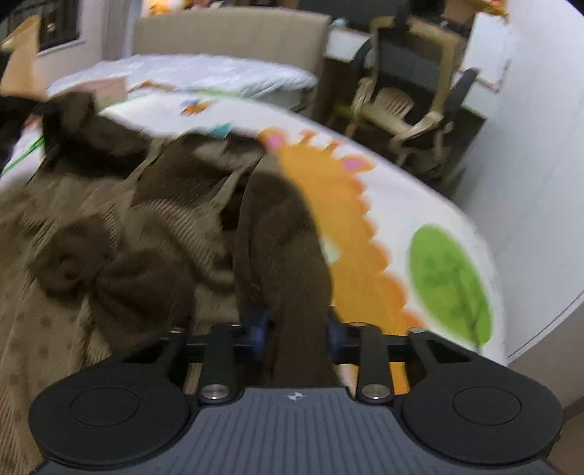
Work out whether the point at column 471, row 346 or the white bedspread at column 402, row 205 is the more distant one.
The white bedspread at column 402, row 205.
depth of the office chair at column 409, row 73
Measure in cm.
100.8 cm.
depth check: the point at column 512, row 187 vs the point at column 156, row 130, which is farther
The point at column 512, row 187.
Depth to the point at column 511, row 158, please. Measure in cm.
72.0 cm.
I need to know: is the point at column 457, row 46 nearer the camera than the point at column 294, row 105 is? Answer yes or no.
Yes.
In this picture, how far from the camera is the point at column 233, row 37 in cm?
112.4 cm.
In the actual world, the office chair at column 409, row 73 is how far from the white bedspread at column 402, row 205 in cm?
110.4 cm.
